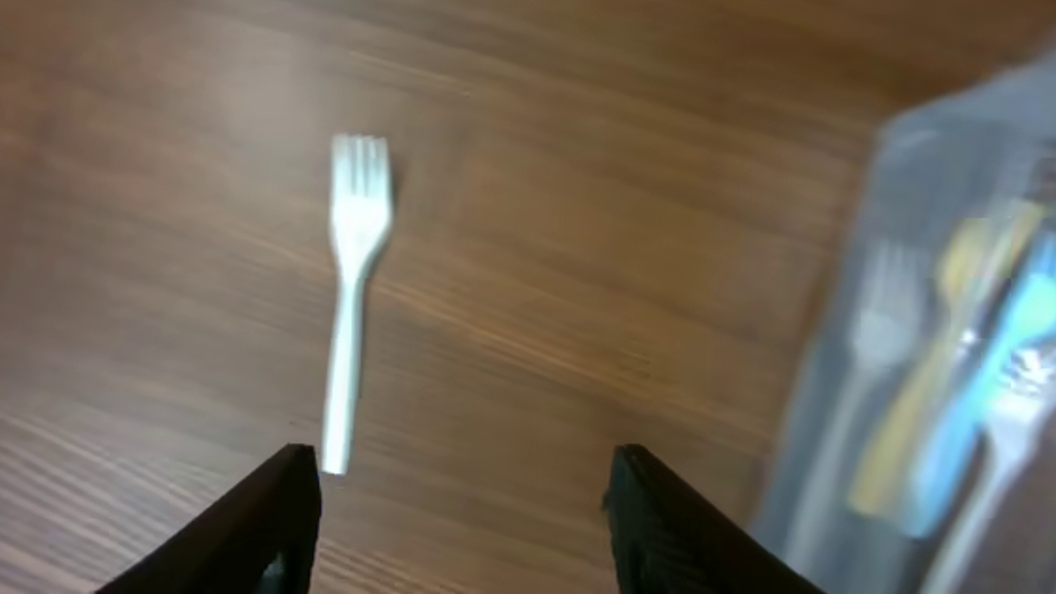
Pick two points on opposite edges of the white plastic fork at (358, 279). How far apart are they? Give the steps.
Real span: about 15.0 cm
Endpoints: (353, 437), (364, 137)
Span in the image = sqrt((364 - 353)^2 + (437 - 137)^2) = 300 px
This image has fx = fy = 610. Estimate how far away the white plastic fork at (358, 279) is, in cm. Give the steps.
Depth = focal length * real span / span in the image = 610 * 15.0 / 300 = 30.5 cm
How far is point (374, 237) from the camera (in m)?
0.30
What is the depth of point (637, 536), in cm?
8.2
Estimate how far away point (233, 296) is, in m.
0.31
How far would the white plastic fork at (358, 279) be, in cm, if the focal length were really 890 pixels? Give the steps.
Depth = focal length * real span / span in the image = 890 * 15.0 / 300 = 44.5 cm
